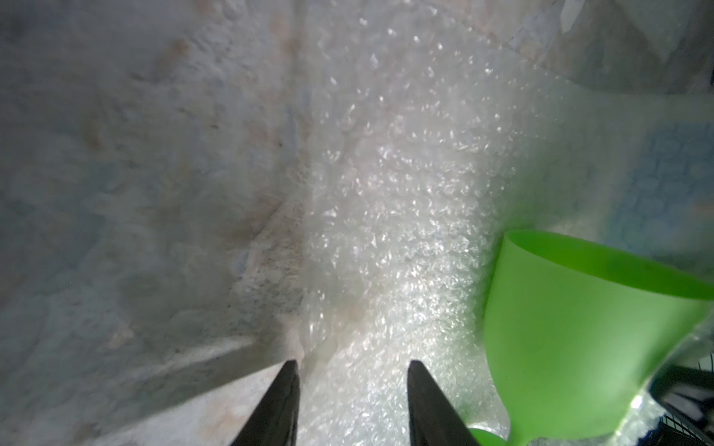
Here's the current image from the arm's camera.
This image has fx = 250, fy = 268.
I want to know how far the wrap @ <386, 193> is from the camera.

~0.103 metres.

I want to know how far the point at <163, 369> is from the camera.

~0.083 metres.

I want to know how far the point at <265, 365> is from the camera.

~0.101 metres.

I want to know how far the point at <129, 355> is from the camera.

~0.077 metres.

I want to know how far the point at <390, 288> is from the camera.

~0.121 metres.

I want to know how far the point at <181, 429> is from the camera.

~0.093 metres.

